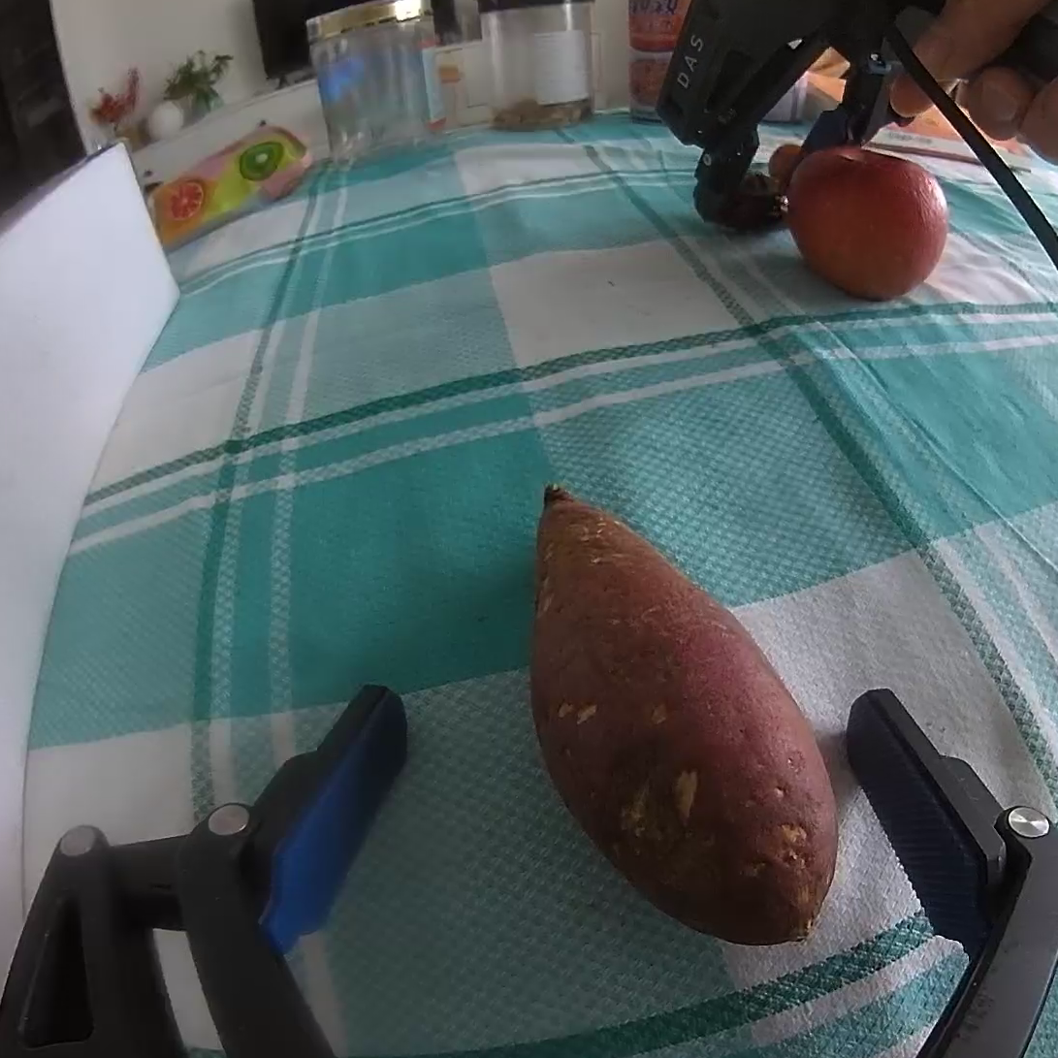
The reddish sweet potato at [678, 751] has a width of 0.039 m.
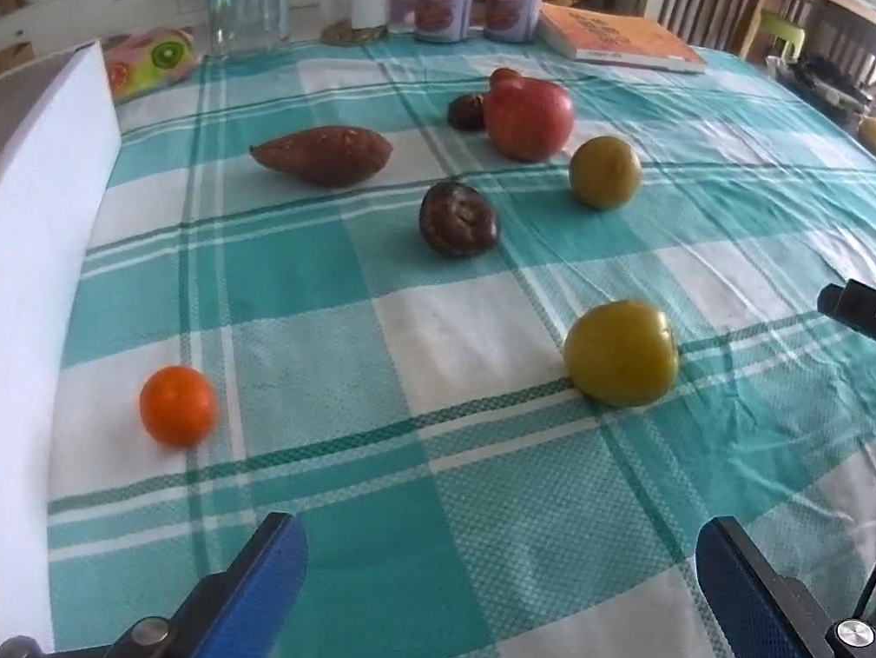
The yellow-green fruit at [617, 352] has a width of 0.048 m.
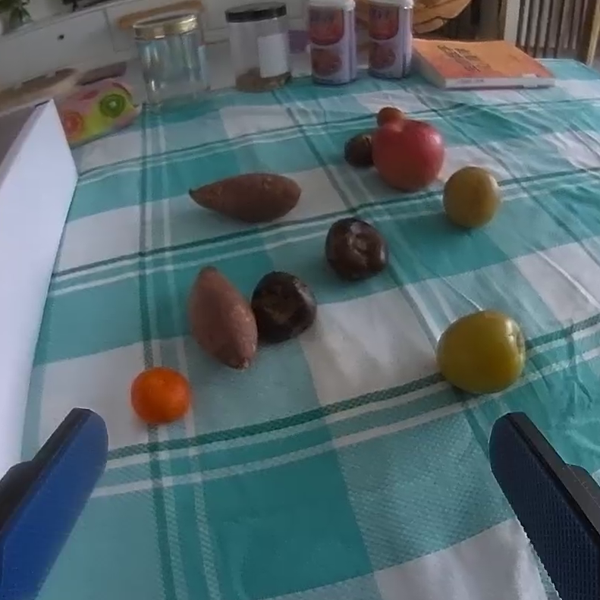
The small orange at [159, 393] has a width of 0.034 m.
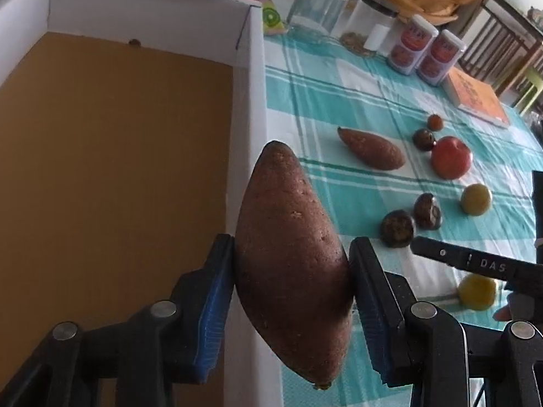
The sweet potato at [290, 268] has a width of 0.037 m.
